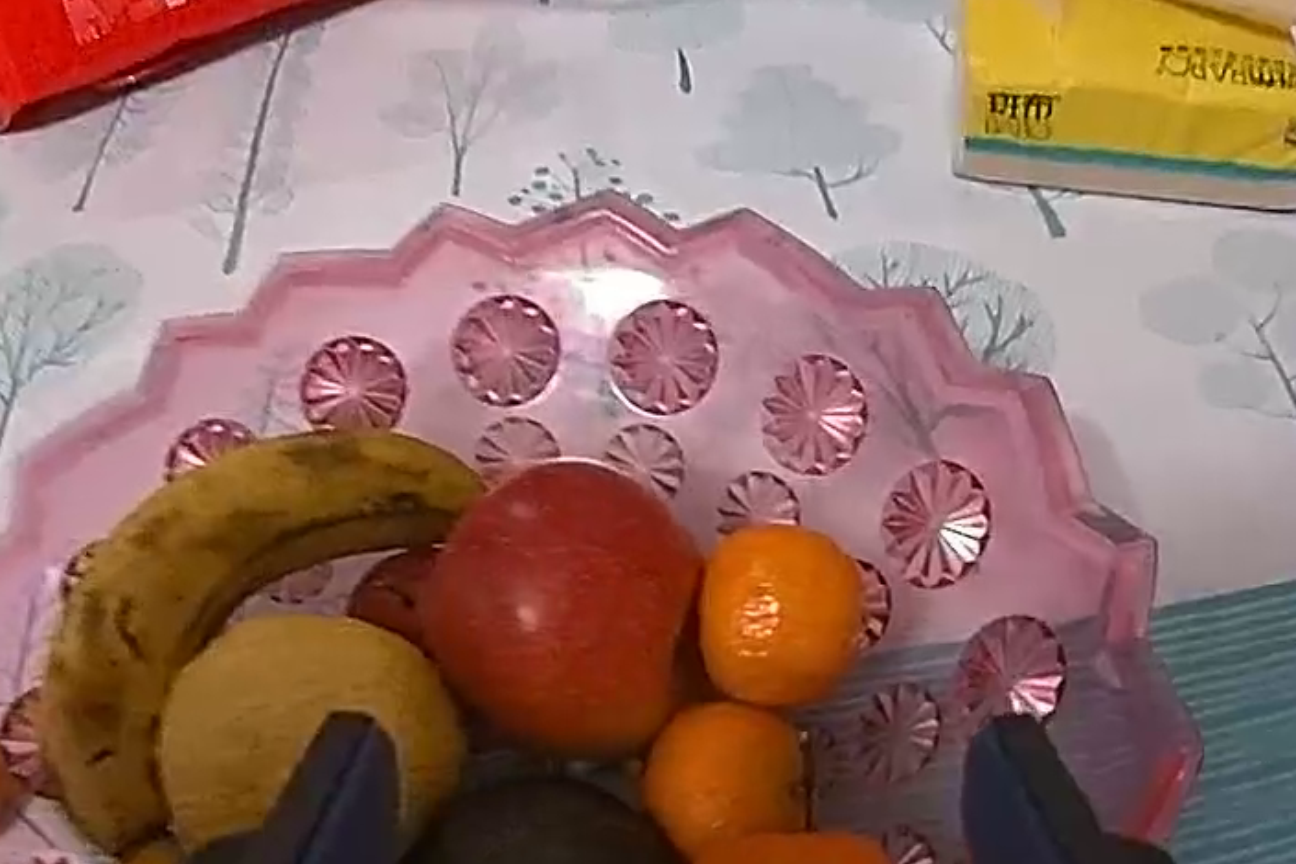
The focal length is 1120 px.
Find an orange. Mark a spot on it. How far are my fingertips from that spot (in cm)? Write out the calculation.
Where the fingertips would meet: pixel (688, 747), depth: about 12.9 cm
Orange: pixel (771, 613), depth: about 23.3 cm
Forward = object depth - fingertip depth = 23.3 - 12.9 = 10.4 cm
Right of the fingertips: about 1.8 cm
Down from the fingertips: about 0.0 cm
Straight-line distance = sqrt(forward^2 + right^2 + down^2) = sqrt(10.4^2 + 1.8^2 + 0.0^2) = 10.6 cm
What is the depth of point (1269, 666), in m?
0.265
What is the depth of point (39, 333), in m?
0.386
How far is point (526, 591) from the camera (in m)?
0.226
